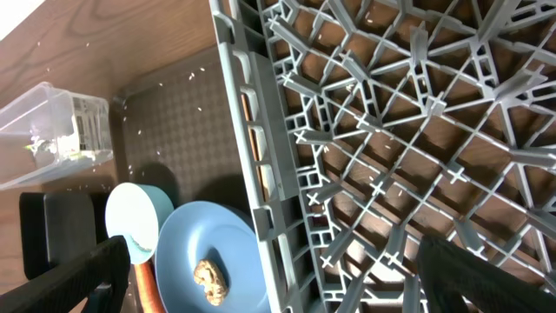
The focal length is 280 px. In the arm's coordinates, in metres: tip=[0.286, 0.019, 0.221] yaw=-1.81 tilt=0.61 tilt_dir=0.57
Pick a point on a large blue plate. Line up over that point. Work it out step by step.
Large blue plate: at (205, 233)
Spot straight below the gripper: (374, 184)
Offset right in the image ≈ -0.223 m
Offset up in the image ≈ -0.081 m
Image right, in the arm's axes = (cos(yaw), sin(yaw)) = (cos(-1.81), sin(-1.81)) = (-0.237, -0.972)
Image up, in the arm's axes = (-sin(yaw), cos(yaw)) = (0.972, -0.237)
Move = offset right · image right + offset up · image up = -0.223 · (-0.237, -0.972) + (-0.081) · (0.972, -0.237) = (-0.026, 0.236) m
Goal = tip + move = (0.286, 0.019) + (-0.026, 0.236) = (0.260, 0.255) m
Distance to move = √((-0.026)² + 0.236²) = 0.237 m
Lined up already (within 0.02 m)? 0.237 ≥ 0.02, so no
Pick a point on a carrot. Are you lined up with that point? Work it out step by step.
Carrot: at (148, 296)
Spot straight below the gripper: (374, 184)
Offset right in the image ≈ -0.334 m
Offset up in the image ≈ -0.194 m
Image right, in the arm's axes = (cos(yaw), sin(yaw)) = (cos(-1.81), sin(-1.81)) = (-0.237, -0.972)
Image up, in the arm's axes = (-sin(yaw), cos(yaw)) = (0.972, -0.237)
Move = offset right · image right + offset up · image up = -0.334 · (-0.237, -0.972) + (-0.194) · (0.972, -0.237) = (-0.109, 0.371) m
Goal = tip + move = (0.286, 0.019) + (-0.109, 0.371) = (0.177, 0.390) m
Distance to move = √((-0.109)² + 0.371²) = 0.387 m
Lined up (within 0.02 m)? 0.387 ≥ 0.02, so no
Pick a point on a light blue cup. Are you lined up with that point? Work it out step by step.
Light blue cup: at (140, 207)
Spot straight below the gripper: (374, 184)
Offset right in the image ≈ -0.341 m
Offset up in the image ≈ -0.053 m
Image right, in the arm's axes = (cos(yaw), sin(yaw)) = (cos(-1.81), sin(-1.81)) = (-0.237, -0.972)
Image up, in the arm's axes = (-sin(yaw), cos(yaw)) = (0.972, -0.237)
Move = offset right · image right + offset up · image up = -0.341 · (-0.237, -0.972) + (-0.053) · (0.972, -0.237) = (0.029, 0.344) m
Goal = tip + move = (0.286, 0.019) + (0.029, 0.344) = (0.315, 0.363) m
Distance to move = √(0.029² + 0.344²) = 0.345 m
Lined up (within 0.02 m)? 0.345 ≥ 0.02, so no
